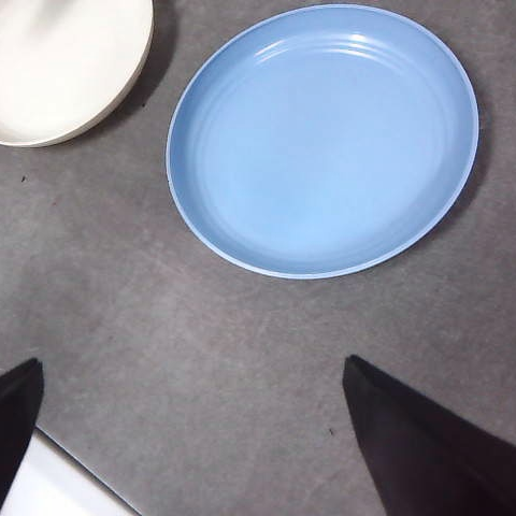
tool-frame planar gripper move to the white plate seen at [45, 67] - Left: 133 mm / up: 73 mm.
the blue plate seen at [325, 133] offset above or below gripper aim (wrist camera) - Up: 29 mm.
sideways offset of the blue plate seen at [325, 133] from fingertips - Right: 92 mm.
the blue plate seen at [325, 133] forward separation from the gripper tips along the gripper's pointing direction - 243 mm.
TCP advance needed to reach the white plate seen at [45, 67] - 366 mm.
